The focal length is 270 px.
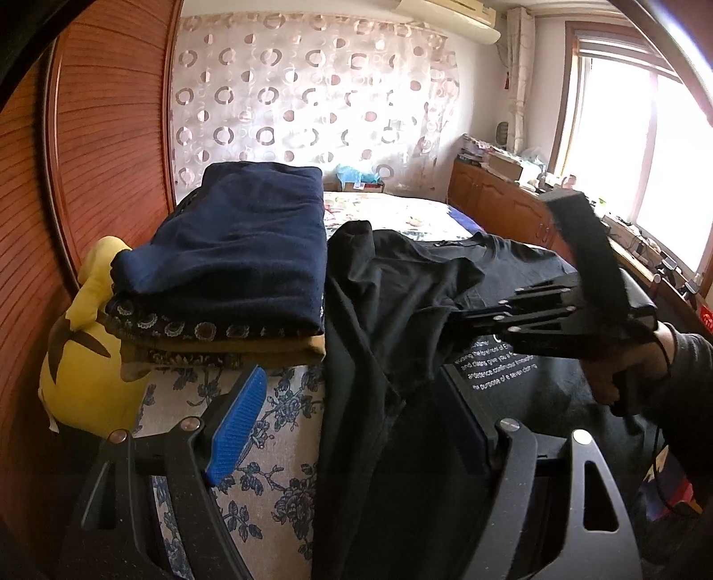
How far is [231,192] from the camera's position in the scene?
0.820ft

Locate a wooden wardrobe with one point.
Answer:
[103, 134]

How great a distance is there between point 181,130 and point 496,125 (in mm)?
2548

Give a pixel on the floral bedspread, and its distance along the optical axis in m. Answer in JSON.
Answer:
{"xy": [276, 428], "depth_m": 0.157}

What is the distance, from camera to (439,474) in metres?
0.14

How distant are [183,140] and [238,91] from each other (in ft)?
1.68

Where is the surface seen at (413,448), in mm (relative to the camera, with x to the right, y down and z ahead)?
(40, 91, 151)

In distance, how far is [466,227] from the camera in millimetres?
1294

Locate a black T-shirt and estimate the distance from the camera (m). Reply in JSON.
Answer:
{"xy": [401, 286], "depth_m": 0.281}

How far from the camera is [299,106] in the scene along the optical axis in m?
1.53

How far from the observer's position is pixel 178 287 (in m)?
0.15

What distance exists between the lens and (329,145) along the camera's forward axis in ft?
5.83

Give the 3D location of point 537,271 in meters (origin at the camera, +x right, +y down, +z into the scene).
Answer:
(0.310, -0.048, 0.377)

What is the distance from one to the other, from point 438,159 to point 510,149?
2.083 ft

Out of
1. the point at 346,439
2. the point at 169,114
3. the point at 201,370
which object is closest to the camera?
the point at 346,439

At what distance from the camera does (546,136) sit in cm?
139.7

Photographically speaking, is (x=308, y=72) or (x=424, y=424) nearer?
(x=424, y=424)

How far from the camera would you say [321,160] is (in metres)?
1.84

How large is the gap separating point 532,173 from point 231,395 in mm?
2117

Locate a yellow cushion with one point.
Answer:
[85,357]
